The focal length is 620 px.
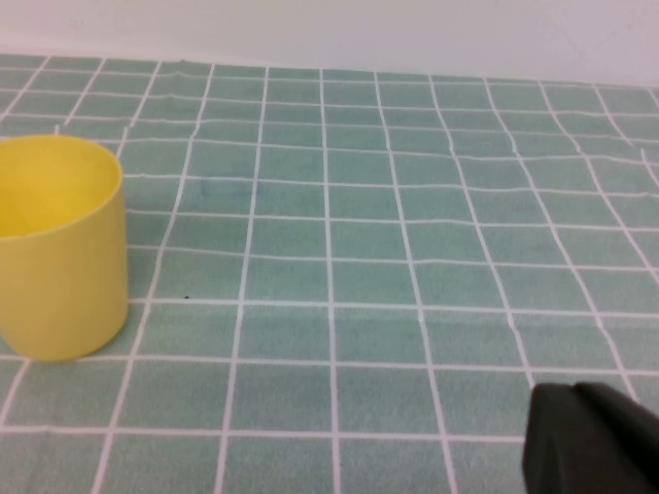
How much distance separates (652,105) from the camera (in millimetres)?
561

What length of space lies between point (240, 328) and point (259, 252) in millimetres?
63

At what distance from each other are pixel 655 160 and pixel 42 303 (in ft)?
1.470

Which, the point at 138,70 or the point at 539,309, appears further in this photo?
the point at 138,70

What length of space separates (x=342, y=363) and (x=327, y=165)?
0.614ft

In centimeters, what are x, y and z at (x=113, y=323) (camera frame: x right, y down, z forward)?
(-10.0, 3.3, 30.2)

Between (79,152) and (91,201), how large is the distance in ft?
0.081

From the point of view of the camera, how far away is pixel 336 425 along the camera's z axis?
283 millimetres

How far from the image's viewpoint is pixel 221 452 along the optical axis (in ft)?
0.882

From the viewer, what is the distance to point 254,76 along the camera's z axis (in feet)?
1.841

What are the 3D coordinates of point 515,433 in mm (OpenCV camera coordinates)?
(89, 82, 287)

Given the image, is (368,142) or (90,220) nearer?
(90,220)

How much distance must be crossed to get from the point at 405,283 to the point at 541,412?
0.255 metres

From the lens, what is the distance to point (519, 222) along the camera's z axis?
0.415m

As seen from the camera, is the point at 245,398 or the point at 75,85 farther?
the point at 75,85

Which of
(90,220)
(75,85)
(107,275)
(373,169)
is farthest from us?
(75,85)

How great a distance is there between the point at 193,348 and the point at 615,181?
0.332 meters

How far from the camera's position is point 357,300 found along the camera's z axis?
0.346 m

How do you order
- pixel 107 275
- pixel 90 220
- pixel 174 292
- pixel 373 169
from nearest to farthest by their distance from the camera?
pixel 90 220, pixel 107 275, pixel 174 292, pixel 373 169

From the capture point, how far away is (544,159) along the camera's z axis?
0.479 m

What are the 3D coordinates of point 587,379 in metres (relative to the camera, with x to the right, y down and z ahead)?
(0.134, 0.063, 0.316)

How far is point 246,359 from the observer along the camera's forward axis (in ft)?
1.011

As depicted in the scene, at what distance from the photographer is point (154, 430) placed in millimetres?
274
